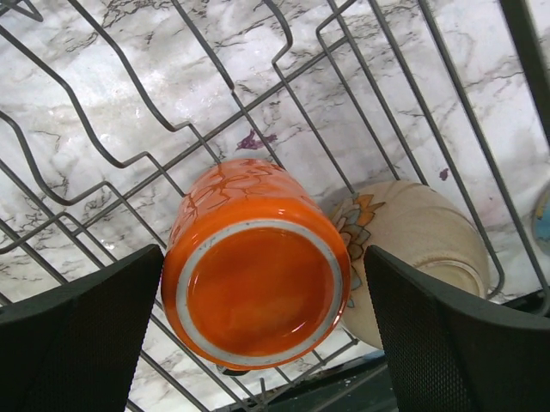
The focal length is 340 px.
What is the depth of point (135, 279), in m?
0.123
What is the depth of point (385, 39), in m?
0.222
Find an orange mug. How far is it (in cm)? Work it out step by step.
Pixel: (254, 289)
Endpoints: (181, 338), (315, 204)
Size in the image = √((315 − 181)² + (338 − 204)²) = 190 px
Physical size ≈ 7.8 cm
Depth = focal length × physical size / size in the image = 340 × 7.8 / 190 = 14.0 cm
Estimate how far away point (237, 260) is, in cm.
13.4
